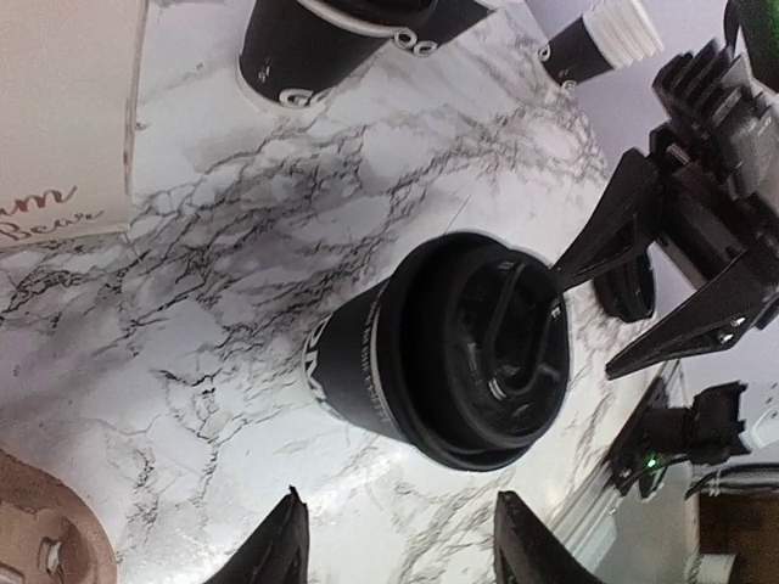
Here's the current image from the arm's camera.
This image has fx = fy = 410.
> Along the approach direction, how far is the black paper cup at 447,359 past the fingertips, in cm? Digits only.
3.8
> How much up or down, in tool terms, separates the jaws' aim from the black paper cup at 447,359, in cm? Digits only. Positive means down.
-2.2
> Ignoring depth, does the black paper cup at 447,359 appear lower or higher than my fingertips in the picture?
higher
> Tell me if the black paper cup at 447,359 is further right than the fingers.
yes
